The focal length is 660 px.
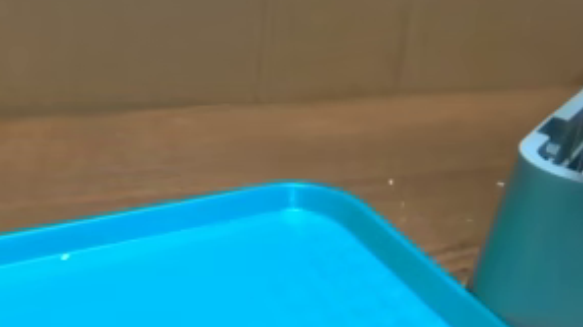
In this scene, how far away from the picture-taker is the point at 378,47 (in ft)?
2.184

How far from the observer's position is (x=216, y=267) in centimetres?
40.3

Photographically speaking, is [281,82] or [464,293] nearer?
[464,293]

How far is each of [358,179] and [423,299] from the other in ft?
0.483

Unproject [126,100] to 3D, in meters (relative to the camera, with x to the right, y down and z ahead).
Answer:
(-0.155, -0.059, 0.607)

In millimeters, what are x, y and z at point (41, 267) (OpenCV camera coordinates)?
(-152, 63, 383)

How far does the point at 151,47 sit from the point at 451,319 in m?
0.358

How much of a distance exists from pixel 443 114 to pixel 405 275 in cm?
28.0

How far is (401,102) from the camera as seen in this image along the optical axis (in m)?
0.675

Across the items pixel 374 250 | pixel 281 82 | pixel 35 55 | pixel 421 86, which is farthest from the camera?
pixel 421 86

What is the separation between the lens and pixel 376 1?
642 mm

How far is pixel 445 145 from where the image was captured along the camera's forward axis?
1.955ft

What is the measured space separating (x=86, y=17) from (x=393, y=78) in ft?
1.008

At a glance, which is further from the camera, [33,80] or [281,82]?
[281,82]

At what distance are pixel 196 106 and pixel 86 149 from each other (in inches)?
5.16

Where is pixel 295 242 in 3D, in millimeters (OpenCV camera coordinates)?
(1, 52, 437)

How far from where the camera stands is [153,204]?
1.526ft

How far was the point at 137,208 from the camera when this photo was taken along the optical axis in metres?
0.425

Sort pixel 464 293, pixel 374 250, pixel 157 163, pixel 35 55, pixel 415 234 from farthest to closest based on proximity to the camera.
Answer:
pixel 35 55, pixel 157 163, pixel 415 234, pixel 374 250, pixel 464 293

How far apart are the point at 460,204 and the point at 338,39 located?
0.715 ft

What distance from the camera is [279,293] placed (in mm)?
387

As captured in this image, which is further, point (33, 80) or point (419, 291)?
point (33, 80)

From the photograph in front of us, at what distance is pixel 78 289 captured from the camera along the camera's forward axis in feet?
1.213
